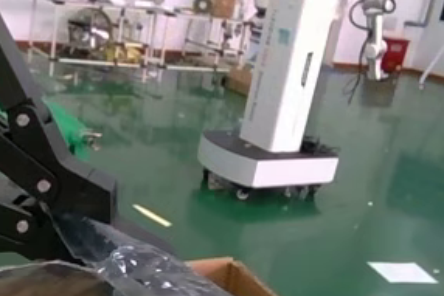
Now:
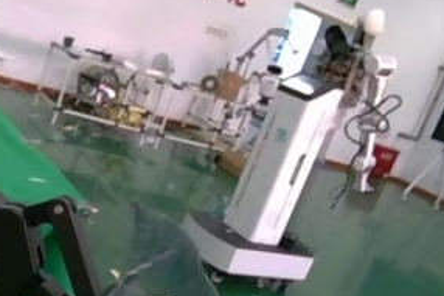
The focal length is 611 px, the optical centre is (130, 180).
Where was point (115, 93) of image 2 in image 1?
[109, 34]
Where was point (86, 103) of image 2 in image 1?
[81, 49]
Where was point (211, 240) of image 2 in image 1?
[231, 158]
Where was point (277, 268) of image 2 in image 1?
[302, 174]
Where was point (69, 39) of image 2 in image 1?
out of view
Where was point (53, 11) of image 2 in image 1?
out of view
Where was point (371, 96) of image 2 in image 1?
out of view
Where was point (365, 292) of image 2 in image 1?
[396, 184]
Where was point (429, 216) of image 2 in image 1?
out of view
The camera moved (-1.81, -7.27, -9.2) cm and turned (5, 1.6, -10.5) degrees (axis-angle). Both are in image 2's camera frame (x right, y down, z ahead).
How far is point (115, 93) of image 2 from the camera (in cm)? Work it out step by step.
Same point in image 1: (109, 34)
Lens distortion: small
Corrected for the turn = (109, 34) rotated by (-5, -1.6, 10.5) degrees = (114, 86)
Parallax in y = 86 − 93 = -7 px, too small to triangulate
Depth ≈ 633.8 cm
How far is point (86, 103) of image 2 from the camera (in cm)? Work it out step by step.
Same point in image 1: (81, 49)
Lens distortion: small
Corrected for the turn = (81, 49) rotated by (-5, -1.6, 10.5) degrees = (84, 95)
Parallax in y = 95 − 103 = -8 px, too small to triangulate
Depth ≈ 631.2 cm
